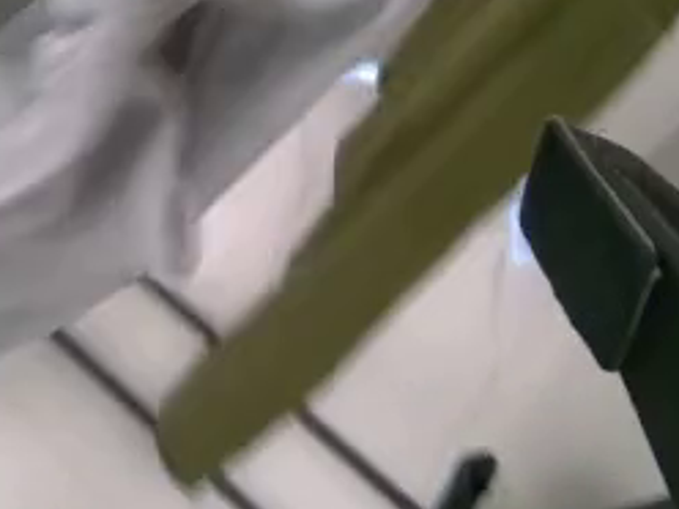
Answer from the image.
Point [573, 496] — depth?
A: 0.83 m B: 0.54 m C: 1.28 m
C
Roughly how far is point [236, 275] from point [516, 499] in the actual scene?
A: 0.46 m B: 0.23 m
A
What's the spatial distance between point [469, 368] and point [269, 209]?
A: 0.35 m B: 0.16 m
A
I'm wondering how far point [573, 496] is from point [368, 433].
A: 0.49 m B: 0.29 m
B
